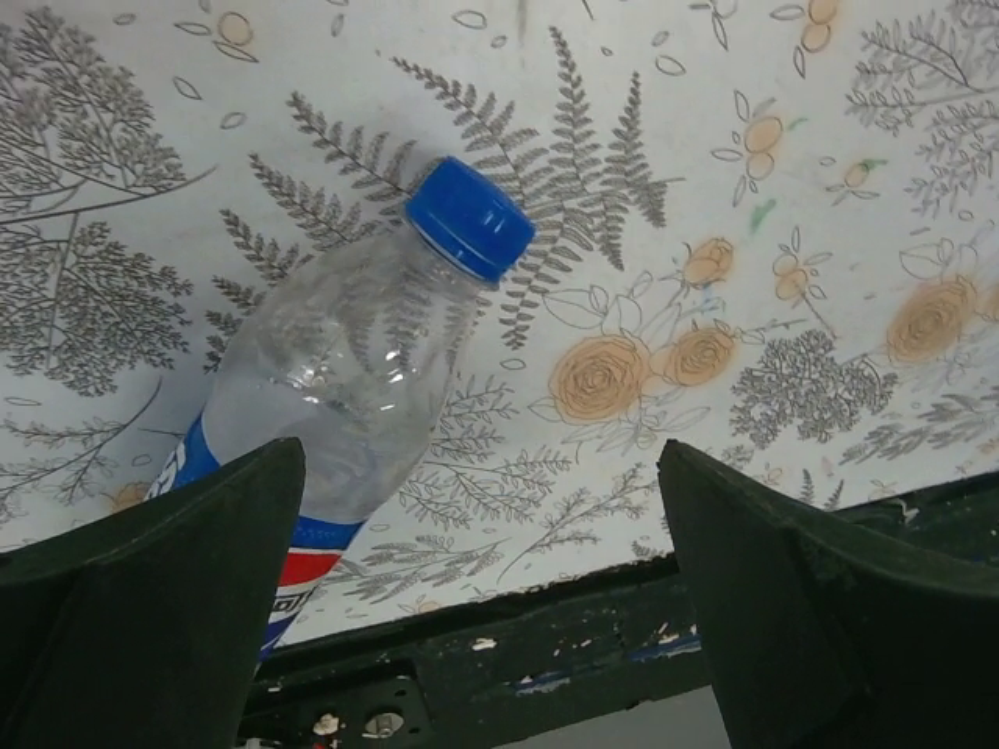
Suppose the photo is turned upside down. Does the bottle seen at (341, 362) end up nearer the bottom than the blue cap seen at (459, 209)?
no

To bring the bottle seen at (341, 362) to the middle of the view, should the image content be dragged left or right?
right

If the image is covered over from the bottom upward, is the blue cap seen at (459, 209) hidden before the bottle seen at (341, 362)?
no

